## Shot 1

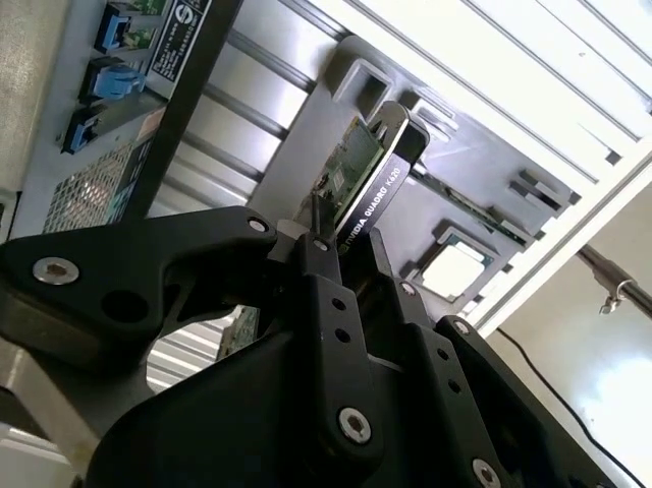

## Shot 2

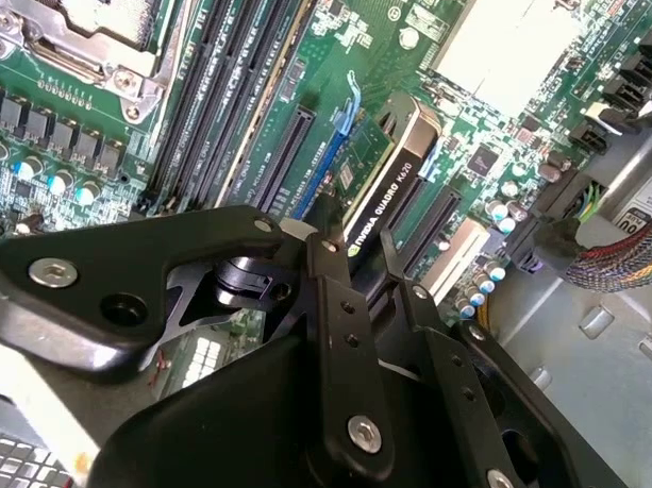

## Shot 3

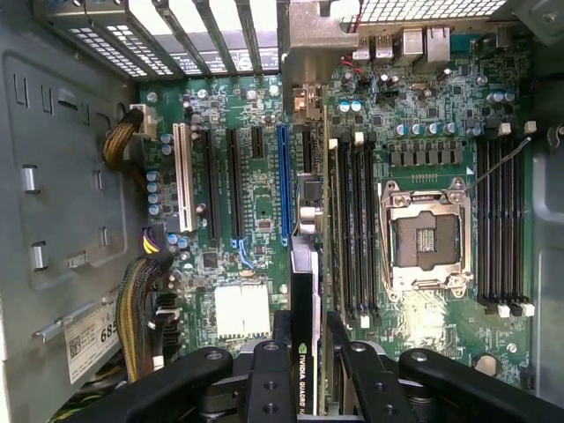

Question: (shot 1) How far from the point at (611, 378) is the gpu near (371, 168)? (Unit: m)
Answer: 2.182 metres

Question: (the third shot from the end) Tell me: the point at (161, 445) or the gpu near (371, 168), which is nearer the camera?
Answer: the point at (161, 445)

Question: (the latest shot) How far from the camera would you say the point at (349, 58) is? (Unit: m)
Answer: 0.266 metres

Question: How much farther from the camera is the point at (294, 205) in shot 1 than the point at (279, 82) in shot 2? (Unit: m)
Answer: 0.138 metres

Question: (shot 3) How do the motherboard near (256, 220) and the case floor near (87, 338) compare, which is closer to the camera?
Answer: the case floor

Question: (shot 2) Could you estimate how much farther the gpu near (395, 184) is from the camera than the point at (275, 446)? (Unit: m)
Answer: 0.069 metres

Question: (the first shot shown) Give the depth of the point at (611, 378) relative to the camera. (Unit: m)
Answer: 1.790 metres

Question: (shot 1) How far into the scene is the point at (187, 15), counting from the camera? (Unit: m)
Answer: 0.242 metres

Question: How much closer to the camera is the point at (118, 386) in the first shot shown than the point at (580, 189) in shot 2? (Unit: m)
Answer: 0.123 metres

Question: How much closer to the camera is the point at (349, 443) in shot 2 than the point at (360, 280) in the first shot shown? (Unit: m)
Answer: 0.073 metres

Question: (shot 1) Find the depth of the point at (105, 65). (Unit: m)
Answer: 0.144 metres

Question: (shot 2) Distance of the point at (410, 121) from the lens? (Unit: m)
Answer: 0.125 metres

